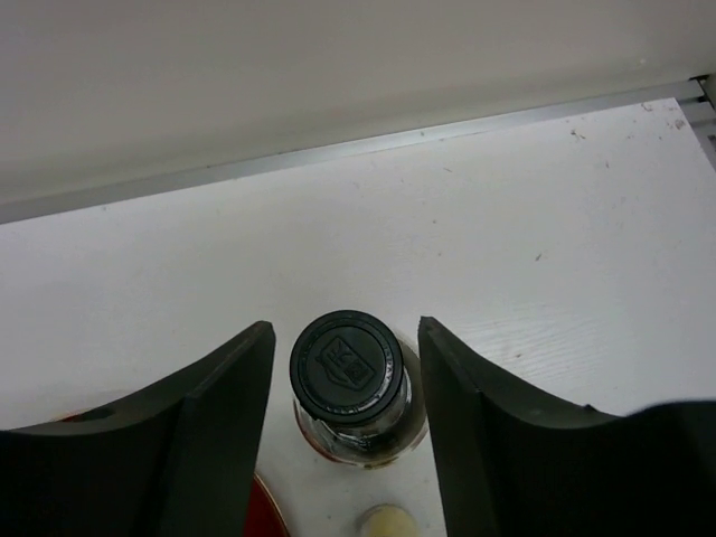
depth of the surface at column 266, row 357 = 5.5 inches
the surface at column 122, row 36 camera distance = 12.0 inches
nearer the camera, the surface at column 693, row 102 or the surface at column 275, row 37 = the surface at column 275, row 37
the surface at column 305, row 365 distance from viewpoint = 4.7 inches
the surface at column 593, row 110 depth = 17.3 inches
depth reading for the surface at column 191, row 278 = 15.7 inches
